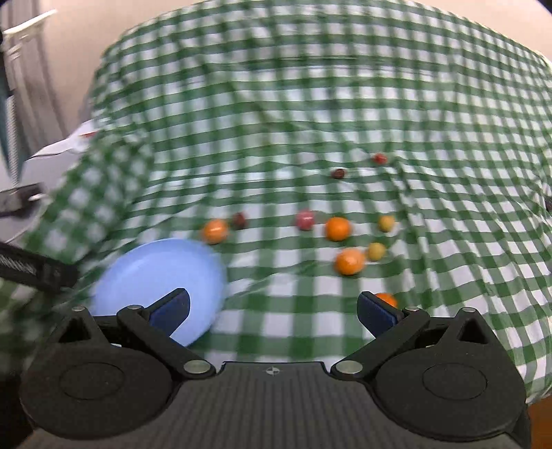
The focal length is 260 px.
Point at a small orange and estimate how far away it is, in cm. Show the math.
Location: (338, 228)
Opposite edges: (325, 228), (351, 228)
Span in pixels = 351 - 325 = 26 px
Real span ≈ 4.0 cm
Distance from the camera = focal length * real span / span in pixels = 260 * 4.0 / 26 = 40.0 cm
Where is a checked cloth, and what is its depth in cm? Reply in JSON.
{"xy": [227, 108], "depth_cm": 56.7}
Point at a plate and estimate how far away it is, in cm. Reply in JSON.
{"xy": [158, 267], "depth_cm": 36.6}
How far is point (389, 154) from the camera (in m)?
0.555
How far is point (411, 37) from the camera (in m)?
0.462
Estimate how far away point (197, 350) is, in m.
0.275
